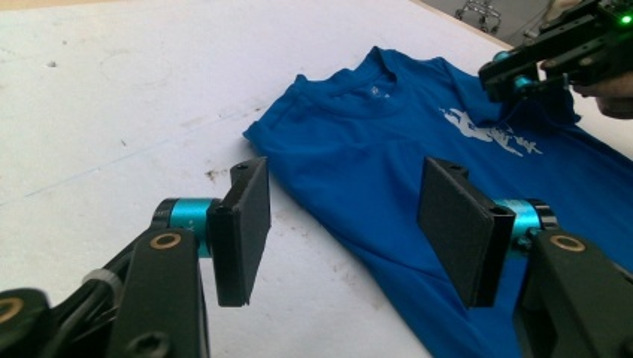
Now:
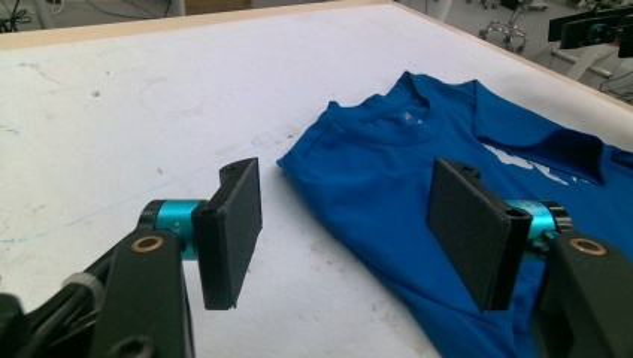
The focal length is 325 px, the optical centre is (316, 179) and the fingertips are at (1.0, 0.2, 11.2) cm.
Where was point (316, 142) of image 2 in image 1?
[283, 114]
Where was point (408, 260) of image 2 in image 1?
[368, 224]
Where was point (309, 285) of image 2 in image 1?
[273, 250]
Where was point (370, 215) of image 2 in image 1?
[334, 184]
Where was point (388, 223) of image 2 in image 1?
[352, 191]
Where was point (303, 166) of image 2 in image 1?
[269, 137]
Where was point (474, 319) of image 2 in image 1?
[425, 275]
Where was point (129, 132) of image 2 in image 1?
[89, 103]
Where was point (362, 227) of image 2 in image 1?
[325, 194]
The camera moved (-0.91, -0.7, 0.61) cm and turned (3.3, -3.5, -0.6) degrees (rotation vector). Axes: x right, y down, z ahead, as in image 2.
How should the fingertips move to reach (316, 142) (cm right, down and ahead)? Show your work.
Match in image 1: (283, 114)
Lens distortion: small
Without the rotation = (283, 114) rotated by (-3.3, 3.5, 0.6) degrees = (304, 133)
Parallax in x = 304 - 316 = -12 px
Pixels from centre = 304 - 316 = -12 px
Depth = (focal length * move right - pixels from centre * move ahead) / parallax = (325 * (-0.91) - (-12) * 0.61) / (-12) = (-295.75 - (-7.32)) / (-12) = -288.43 / (-12) = 24.0 cm
Right of the camera = (x - centre x) * depth / focal length = (316 - 316) * 24.0 / 325 = 0.0 cm
Down from the camera = (y - centre y) * depth / focal length = (142 - 179) * 24.0 / 325 = -2.7 cm
From the fingertips = (right, down, depth) - fingertips = (0.0, -2.7, 24.0) - (1.0, 0.2, 11.2) = (-1.0, -2.9, 12.8) cm
Between the fingers? no
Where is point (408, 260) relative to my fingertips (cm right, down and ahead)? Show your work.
Match in image 1: (368, 224)
Lens distortion: small
Without the rotation = (368, 224) rotated by (-3.3, 3.5, 0.6) degrees = (389, 245)
Parallax in x = 389 - 408 = -19 px
Pixels from centre = 389 - 316 = 73 px
Depth = (focal length * move right - pixels from centre * move ahead) / parallax = (325 * (-0.91) - 73 * 0.61) / (-19) = (-295.75 - 44.53) / (-19) = -340.28 / (-19) = 17.9 cm
Right of the camera = (x - centre x) * depth / focal length = (408 - 316) * 17.9 / 325 = 5.1 cm
Down from the camera = (y - centre y) * depth / focal length = (260 - 179) * 17.9 / 325 = 4.5 cm
From the fingertips = (right, down, depth) - fingertips = (5.1, 4.5, 17.9) - (1.0, 0.2, 11.2) = (4.1, 4.3, 6.7) cm
Between the fingers? no
